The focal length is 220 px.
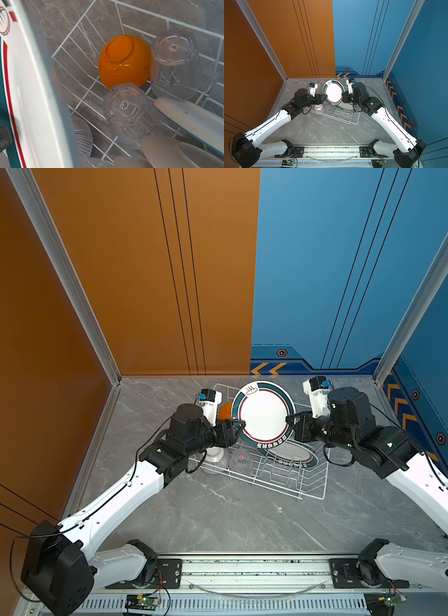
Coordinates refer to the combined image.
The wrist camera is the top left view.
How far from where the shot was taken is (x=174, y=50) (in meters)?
0.347

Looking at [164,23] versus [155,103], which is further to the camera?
[164,23]

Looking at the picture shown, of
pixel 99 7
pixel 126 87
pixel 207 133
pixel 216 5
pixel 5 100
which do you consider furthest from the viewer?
pixel 99 7

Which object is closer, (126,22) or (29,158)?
(29,158)

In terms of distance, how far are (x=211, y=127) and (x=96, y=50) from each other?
1.229 feet

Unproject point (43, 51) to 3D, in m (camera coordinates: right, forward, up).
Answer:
(-0.021, 0.065, 0.009)

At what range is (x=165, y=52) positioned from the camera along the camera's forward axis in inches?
13.80

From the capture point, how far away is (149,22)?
1.740 ft

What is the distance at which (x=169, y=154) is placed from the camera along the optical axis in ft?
0.858

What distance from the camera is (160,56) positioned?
0.350 metres

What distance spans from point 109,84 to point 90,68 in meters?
0.102

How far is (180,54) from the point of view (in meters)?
0.341

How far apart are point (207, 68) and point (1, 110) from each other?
1.215 ft

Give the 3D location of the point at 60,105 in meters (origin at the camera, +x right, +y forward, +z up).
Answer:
(-0.015, 0.064, -0.006)

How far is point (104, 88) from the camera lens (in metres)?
0.490

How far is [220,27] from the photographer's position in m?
0.466

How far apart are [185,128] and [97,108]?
0.274m
